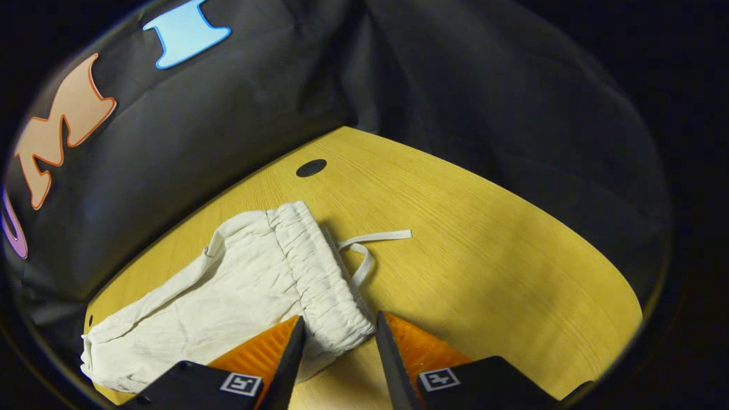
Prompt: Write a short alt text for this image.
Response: A two-fingered gripper reaches a cream drawstring garment on a wooden table.

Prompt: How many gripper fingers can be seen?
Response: Two gripper fingers can be seen.

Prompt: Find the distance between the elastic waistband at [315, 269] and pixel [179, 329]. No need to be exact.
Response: They're about 7 in apart.

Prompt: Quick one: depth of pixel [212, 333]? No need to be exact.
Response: Roughly 5 in.

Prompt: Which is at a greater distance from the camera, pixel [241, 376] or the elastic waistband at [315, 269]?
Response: My answer is the elastic waistband at [315, 269].

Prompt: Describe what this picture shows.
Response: A gripper with orange and black fingers is at the waistband of a pale, drawstring garment lying on a yellowish wooden table, with dark fabric and colourful letters behind it.

